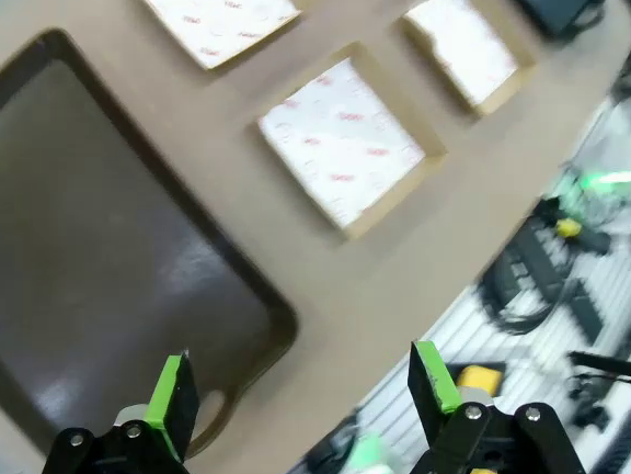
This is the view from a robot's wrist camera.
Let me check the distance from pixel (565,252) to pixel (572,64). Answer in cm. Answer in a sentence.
distance from pixel (565,252) to pixel (572,64) is roughly 34.3 cm
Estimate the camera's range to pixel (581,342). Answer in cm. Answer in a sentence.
Looking through the camera, pixel (581,342) is about 64.9 cm away.
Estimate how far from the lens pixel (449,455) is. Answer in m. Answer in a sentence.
Relative to the camera, pixel (449,455) sits at a depth of 0.080 m.
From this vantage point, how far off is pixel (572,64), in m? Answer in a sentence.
Along the camera's viewing axis, pixel (572,64) is 0.461 m out.
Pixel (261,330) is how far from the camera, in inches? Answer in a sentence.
The depth of pixel (261,330) is 13.9 in.
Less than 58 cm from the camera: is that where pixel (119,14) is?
Yes.
